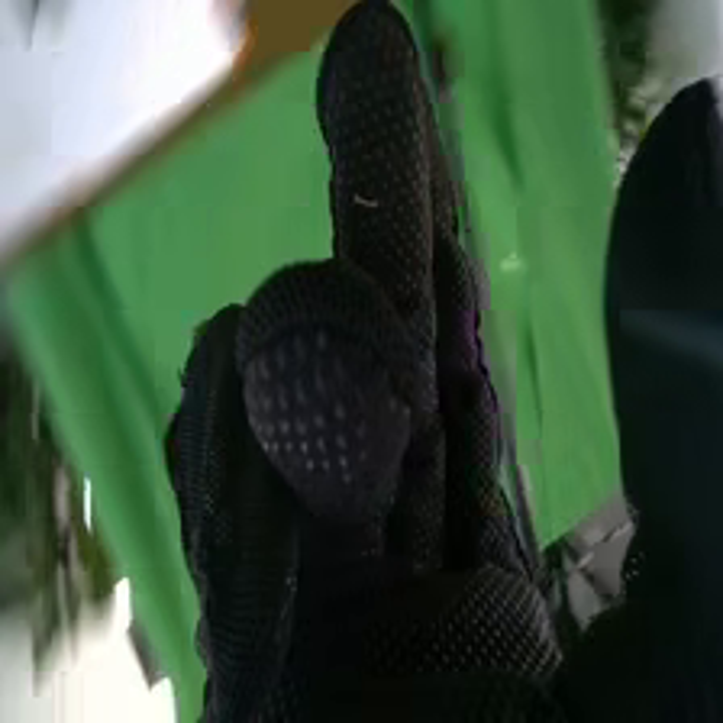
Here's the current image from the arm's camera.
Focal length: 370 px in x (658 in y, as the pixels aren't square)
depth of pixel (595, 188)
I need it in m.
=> 1.278m
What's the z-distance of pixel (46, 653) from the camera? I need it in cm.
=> 233.7cm
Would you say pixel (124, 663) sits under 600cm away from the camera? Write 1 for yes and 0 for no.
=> 1
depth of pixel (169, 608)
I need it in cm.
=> 127.2cm
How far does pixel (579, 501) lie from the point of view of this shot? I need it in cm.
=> 143.1cm
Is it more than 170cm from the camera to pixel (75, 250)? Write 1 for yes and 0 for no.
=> 0
